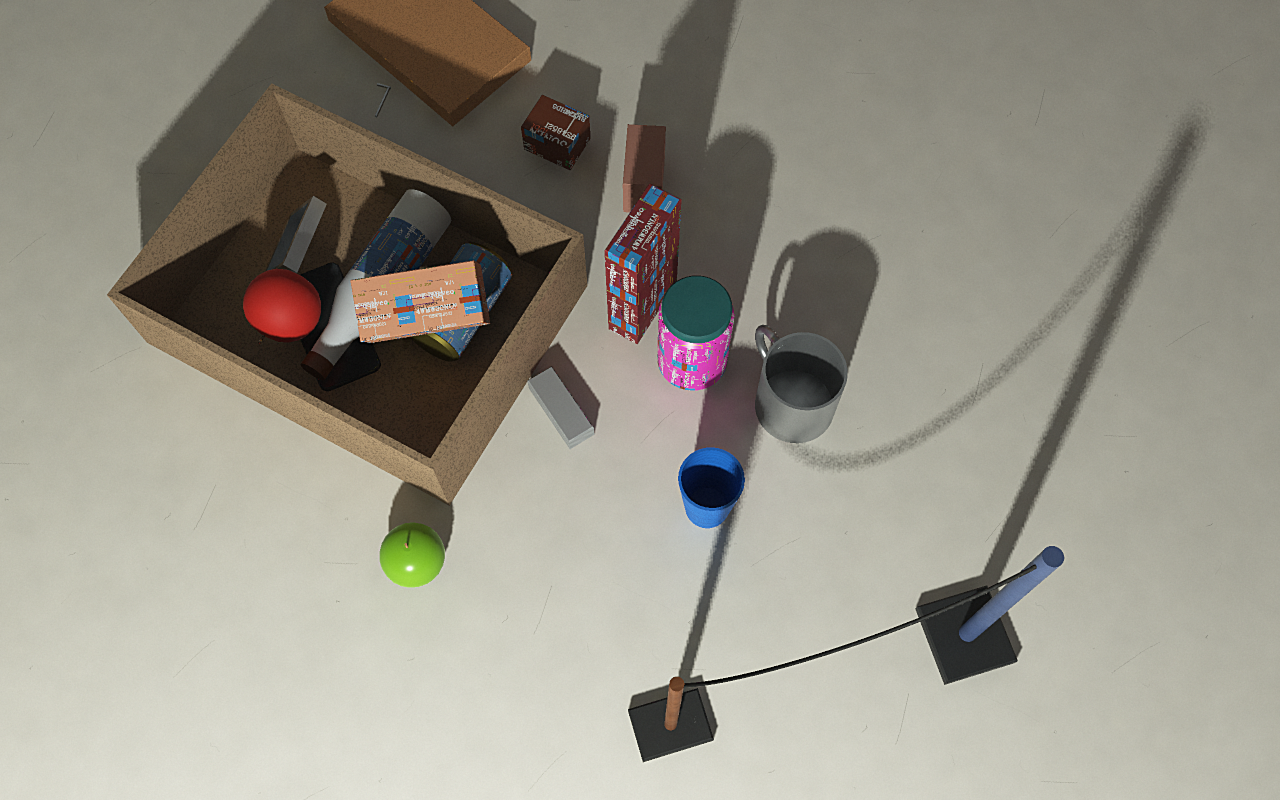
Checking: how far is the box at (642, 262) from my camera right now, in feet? 4.3 feet
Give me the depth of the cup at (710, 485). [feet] 4.6 feet
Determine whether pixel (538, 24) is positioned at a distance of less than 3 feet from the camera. no
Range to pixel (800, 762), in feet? 4.3 feet
